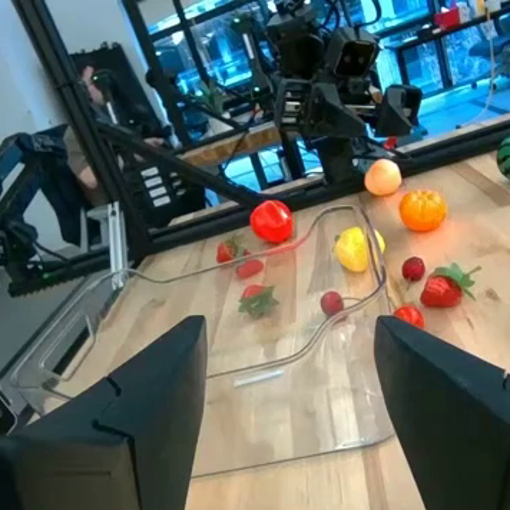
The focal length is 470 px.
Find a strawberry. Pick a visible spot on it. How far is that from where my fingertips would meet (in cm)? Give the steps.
Where the fingertips would meet: at (302, 335), depth ≈ 10.9 cm
Strawberry: at (450, 281), depth ≈ 38.8 cm
Ahead = object depth - fingertip depth = 38.8 - 10.9 = 27.9 cm
Right of the fingertips ≈ 15.2 cm
Down from the fingertips ≈ 0.3 cm
Total distance = √(ahead² + right² + down²) = √(27.9² + 15.2² + 0.3²) = 31.8 cm
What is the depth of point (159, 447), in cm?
6.6
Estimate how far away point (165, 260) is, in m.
0.76
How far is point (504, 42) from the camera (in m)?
3.19
